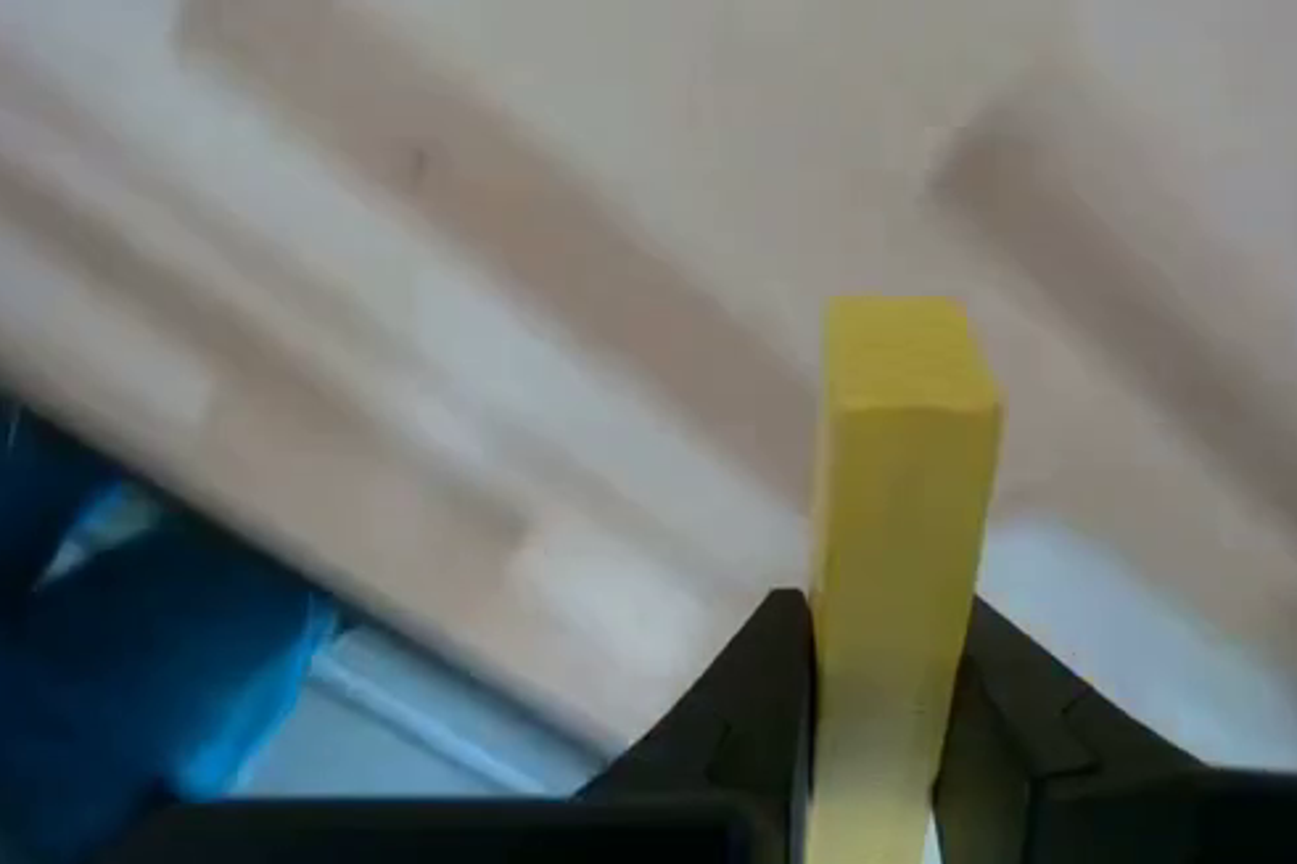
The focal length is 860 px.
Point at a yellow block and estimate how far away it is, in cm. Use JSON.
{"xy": [910, 426], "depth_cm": 7.3}
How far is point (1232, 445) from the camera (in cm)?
21.5
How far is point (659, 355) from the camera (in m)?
0.223
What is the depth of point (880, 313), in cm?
9.0
